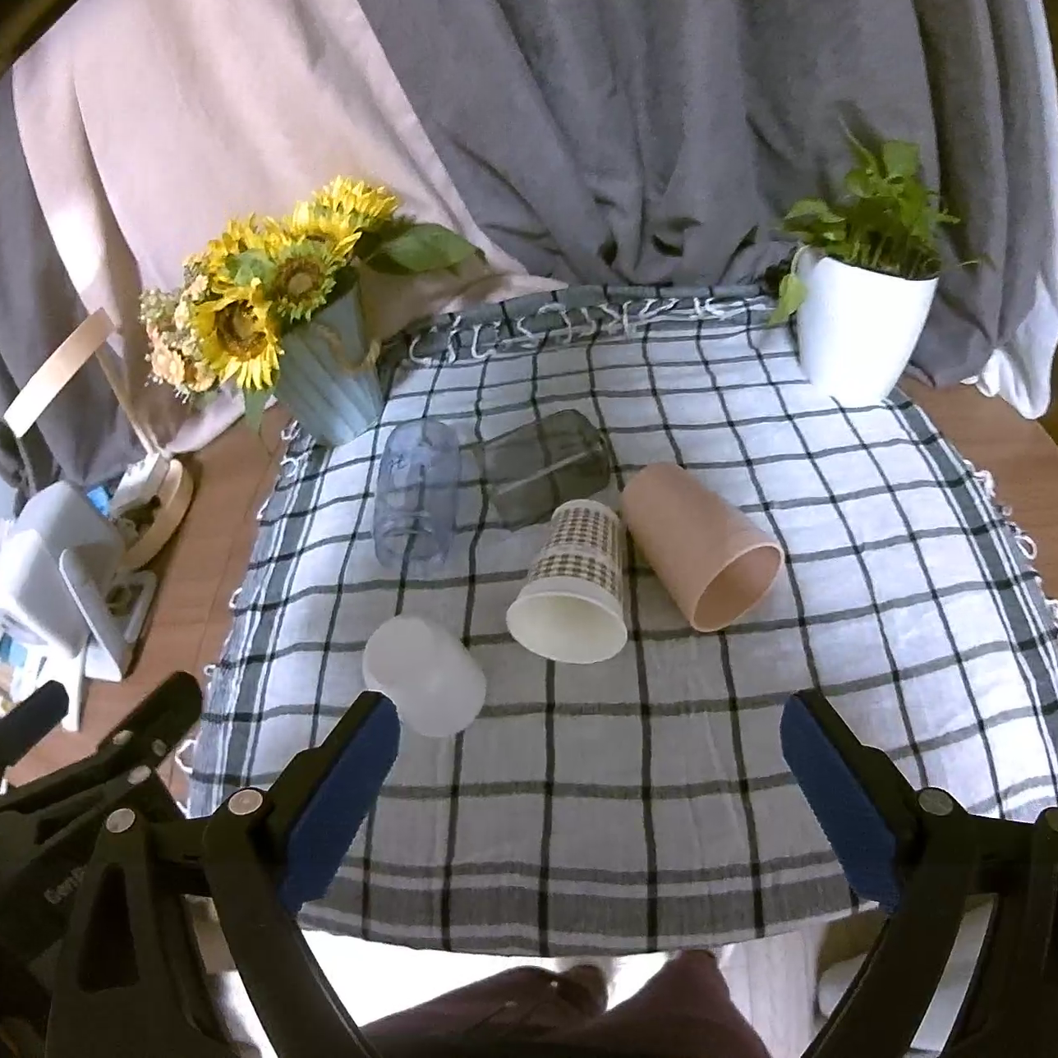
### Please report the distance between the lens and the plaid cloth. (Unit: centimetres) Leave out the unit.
26.9

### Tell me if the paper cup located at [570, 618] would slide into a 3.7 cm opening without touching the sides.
No.

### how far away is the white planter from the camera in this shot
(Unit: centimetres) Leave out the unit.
36.9

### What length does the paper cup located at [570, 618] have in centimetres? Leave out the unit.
10.4

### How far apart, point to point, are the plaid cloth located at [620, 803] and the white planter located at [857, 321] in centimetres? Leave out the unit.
42.7

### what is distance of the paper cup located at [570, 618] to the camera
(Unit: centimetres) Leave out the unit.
30.1

